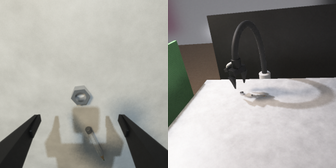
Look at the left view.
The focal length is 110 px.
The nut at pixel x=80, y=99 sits 0.174 m from the camera.
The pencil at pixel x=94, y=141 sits 0.209 m from the camera.
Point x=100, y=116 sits 0.197 m from the camera.
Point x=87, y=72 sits 0.163 m from the camera.
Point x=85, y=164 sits 0.254 m from the camera.
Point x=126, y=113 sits 0.196 m from the camera.
